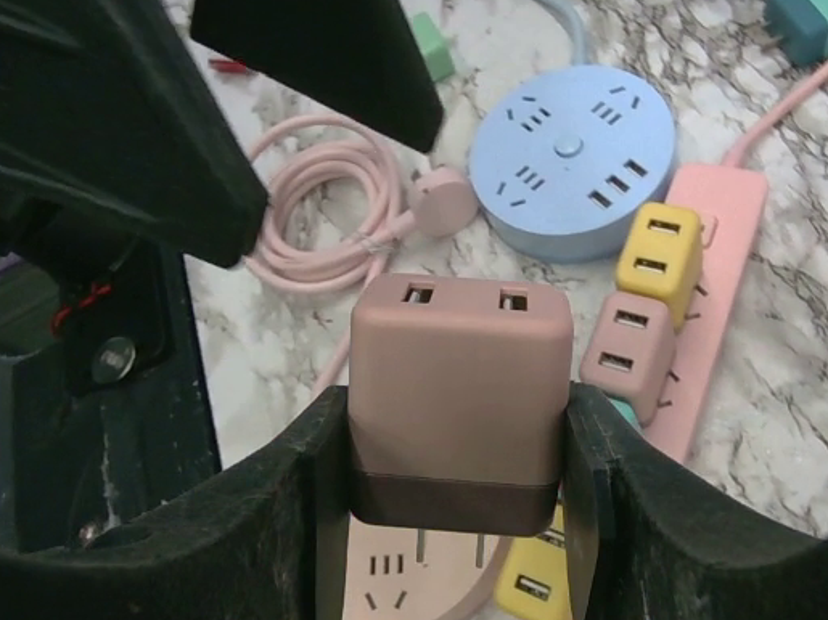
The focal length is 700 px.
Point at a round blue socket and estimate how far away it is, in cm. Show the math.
Location: (573, 146)
Endpoints: (506, 241), (638, 77)
Size in the image = sqrt((638 - 506)**2 + (241 - 77)**2) = 211 px
Actual size ~ 11.2 cm
Depth = focal length * actual size / size in the image = 700 * 11.2 / 211 = 37.2 cm
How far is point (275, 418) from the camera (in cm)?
37.5
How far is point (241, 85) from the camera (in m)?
0.498
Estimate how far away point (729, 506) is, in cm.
8.2
